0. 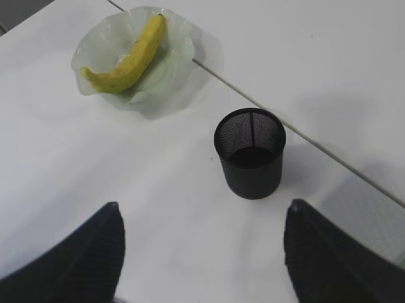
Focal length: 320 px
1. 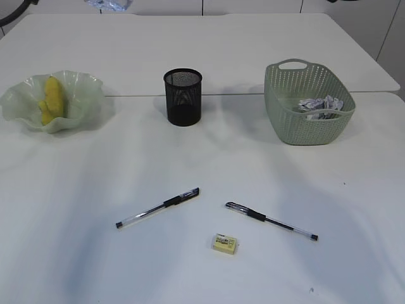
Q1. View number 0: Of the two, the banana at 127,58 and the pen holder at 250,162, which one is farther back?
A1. the banana

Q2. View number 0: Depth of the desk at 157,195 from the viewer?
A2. about 479 mm

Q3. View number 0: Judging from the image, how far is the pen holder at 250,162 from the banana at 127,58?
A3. about 291 mm

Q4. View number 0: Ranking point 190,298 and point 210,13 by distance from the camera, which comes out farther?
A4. point 210,13

